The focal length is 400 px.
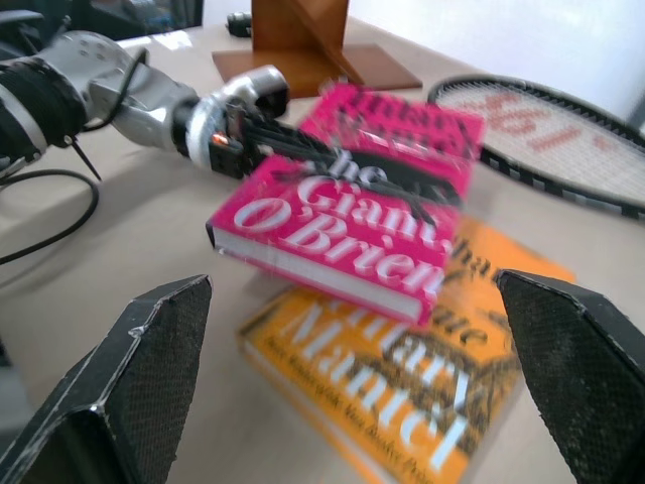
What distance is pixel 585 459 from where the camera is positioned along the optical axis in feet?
0.226

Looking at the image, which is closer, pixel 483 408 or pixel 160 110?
pixel 483 408

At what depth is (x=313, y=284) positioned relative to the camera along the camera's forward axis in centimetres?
24.0

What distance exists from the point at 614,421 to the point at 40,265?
34.8 centimetres

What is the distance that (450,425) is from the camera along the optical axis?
218mm

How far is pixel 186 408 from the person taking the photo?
0.276ft

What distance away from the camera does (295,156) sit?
11.46 inches

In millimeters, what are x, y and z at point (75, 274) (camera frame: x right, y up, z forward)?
(-181, -25, 294)

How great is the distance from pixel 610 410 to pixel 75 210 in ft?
1.261

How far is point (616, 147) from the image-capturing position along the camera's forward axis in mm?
506

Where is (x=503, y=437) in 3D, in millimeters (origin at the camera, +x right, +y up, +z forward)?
(105, -110, 220)

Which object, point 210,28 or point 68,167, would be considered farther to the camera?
point 210,28

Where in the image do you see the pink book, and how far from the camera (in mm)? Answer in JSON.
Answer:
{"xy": [344, 232], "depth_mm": 246}

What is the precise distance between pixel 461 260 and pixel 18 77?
347 millimetres

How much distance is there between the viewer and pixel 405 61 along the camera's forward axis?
685 millimetres

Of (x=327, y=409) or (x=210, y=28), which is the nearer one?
(x=327, y=409)

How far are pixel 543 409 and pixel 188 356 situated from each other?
7.5 cm

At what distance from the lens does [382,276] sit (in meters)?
0.224
